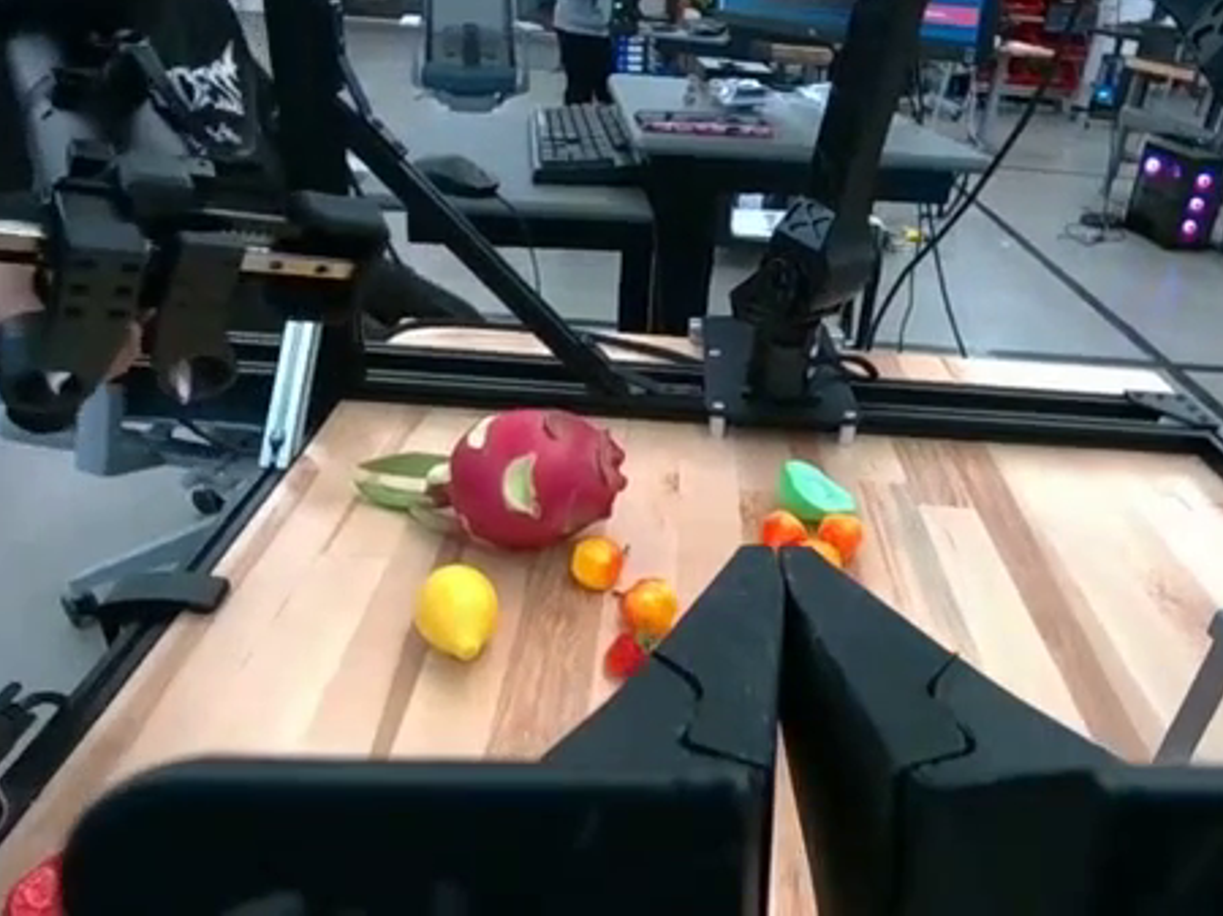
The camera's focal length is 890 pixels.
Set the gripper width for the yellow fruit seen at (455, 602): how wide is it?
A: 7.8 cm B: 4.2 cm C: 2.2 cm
B: 4.2 cm
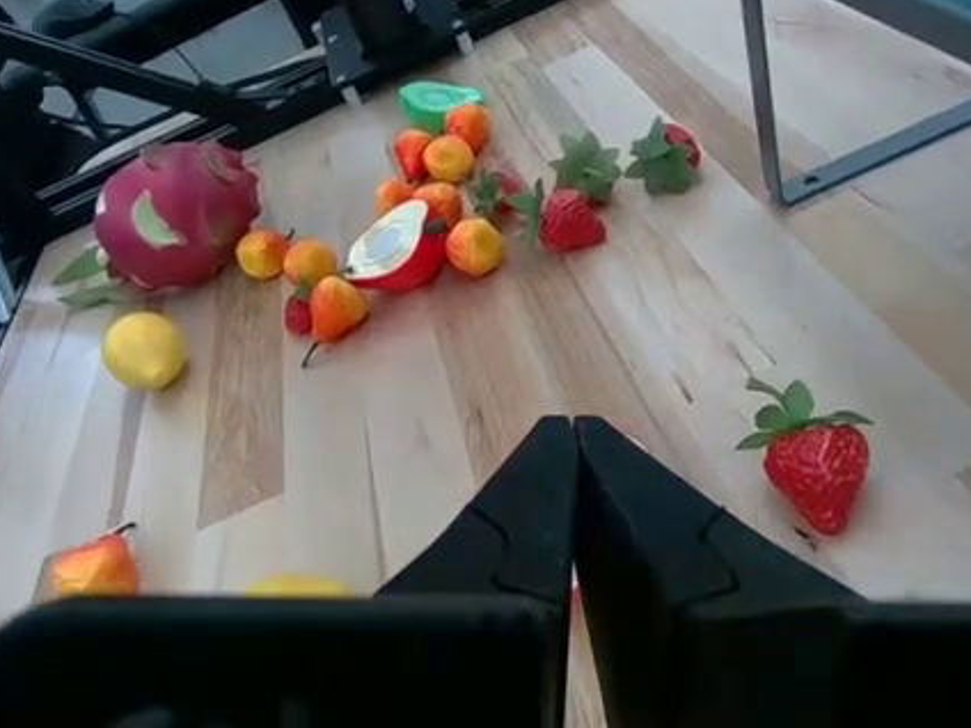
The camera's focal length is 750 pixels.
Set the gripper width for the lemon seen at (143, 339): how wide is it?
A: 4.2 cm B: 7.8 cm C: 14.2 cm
A: 4.2 cm
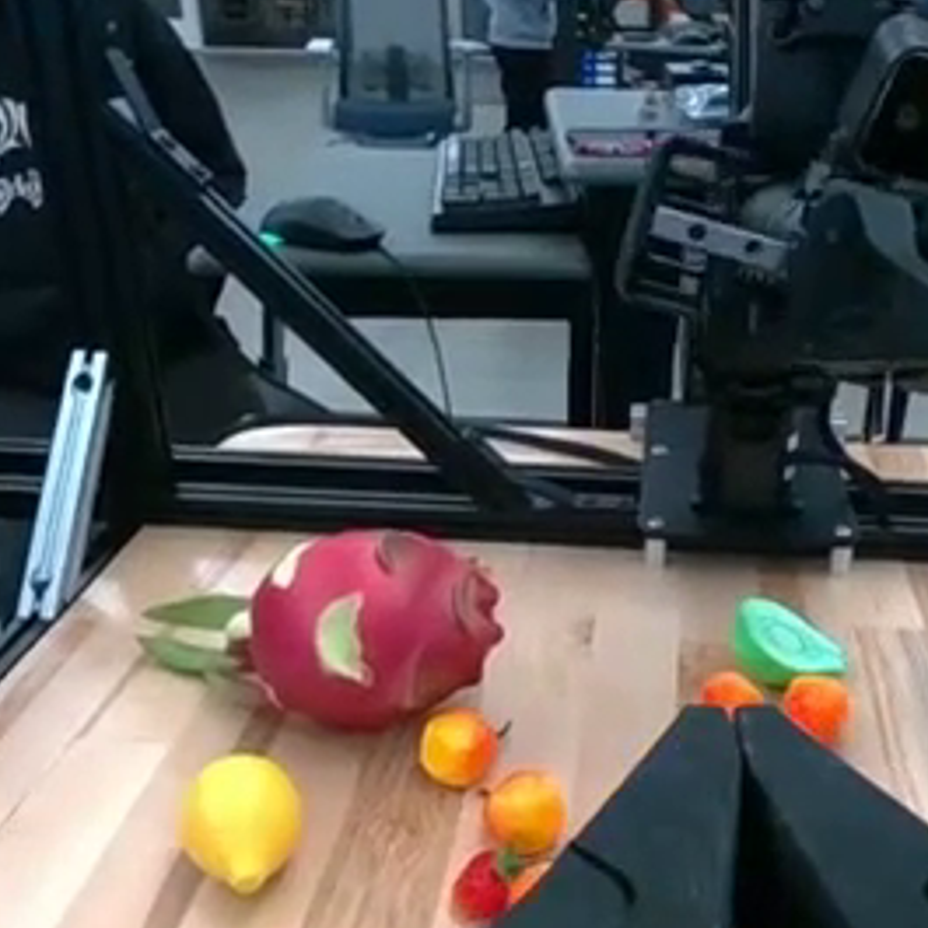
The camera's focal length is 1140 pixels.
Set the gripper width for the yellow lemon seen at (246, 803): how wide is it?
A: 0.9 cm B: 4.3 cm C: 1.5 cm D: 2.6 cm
B: 4.3 cm
